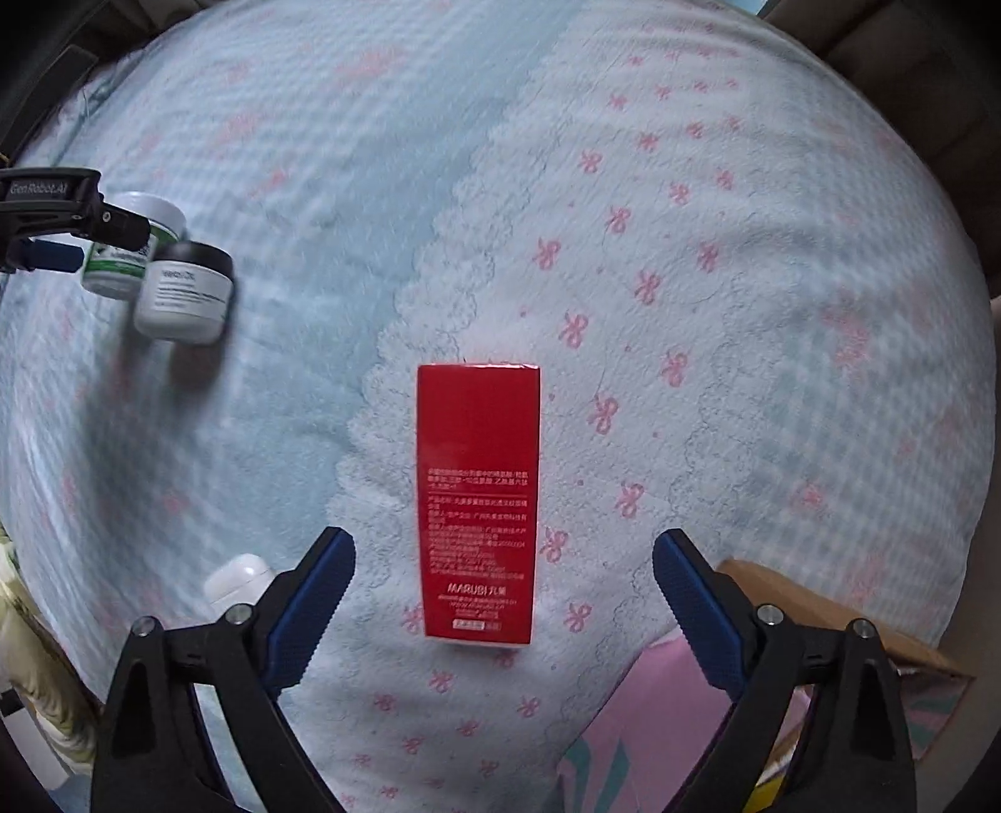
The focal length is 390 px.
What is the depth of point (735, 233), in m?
0.15
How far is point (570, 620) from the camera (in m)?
0.16
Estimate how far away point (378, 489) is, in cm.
16.3
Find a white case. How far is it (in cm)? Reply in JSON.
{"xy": [238, 579], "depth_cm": 15.3}
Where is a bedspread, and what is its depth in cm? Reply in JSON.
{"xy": [689, 313], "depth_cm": 15.5}
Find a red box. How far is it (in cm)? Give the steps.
Location: (479, 504)
Edge pixels: (417, 504), (538, 506)
Size in the image = √((538 - 417)² + (506 - 504)²) = 121 px
Actual size ≈ 4.0 cm
Distance = focal length × actual size / size in the image = 390 × 4.0 / 121 = 12.9 cm
